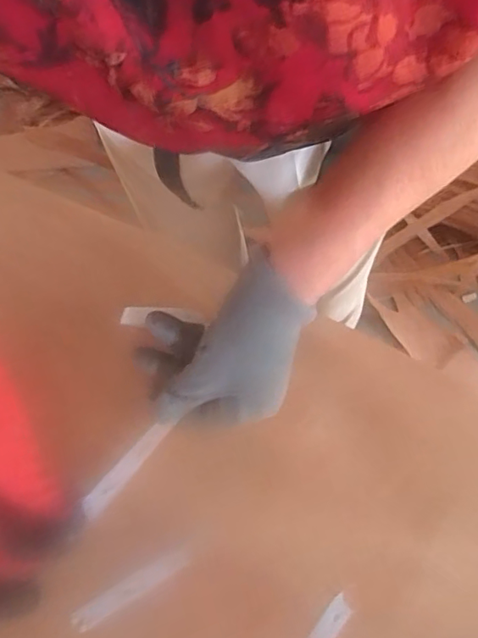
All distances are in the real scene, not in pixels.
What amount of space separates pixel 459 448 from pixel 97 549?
26.4 centimetres

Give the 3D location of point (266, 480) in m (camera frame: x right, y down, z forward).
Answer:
(0.020, 0.116, 0.390)

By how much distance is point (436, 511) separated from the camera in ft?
1.201

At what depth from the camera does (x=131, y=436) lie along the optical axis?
0.399 meters

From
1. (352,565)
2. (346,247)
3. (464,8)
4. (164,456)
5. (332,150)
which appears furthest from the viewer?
(332,150)

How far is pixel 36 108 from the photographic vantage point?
1.403 metres

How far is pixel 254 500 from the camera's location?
0.385 meters

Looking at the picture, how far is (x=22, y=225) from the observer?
475 millimetres

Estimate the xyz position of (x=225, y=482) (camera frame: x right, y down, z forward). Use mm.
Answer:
(-10, 118, 392)

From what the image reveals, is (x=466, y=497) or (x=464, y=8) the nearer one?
(x=464, y=8)

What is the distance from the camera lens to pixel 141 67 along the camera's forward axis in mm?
247

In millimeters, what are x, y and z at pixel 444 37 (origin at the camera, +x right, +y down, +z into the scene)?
(88, -121, 230)

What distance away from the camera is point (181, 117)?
28.0 centimetres

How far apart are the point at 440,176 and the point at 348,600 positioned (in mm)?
269

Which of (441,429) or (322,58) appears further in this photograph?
(441,429)

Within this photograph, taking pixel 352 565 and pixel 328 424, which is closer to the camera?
pixel 352 565

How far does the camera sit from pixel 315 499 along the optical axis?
1.251 feet

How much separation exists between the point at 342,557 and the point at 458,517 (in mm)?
82

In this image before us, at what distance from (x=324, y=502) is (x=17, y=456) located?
20.5cm

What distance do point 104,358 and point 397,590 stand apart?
0.860ft

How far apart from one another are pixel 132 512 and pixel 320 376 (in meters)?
0.171

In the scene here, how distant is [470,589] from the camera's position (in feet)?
1.142

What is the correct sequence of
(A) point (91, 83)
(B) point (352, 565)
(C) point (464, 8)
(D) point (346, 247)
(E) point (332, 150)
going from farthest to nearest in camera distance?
(E) point (332, 150), (B) point (352, 565), (D) point (346, 247), (A) point (91, 83), (C) point (464, 8)
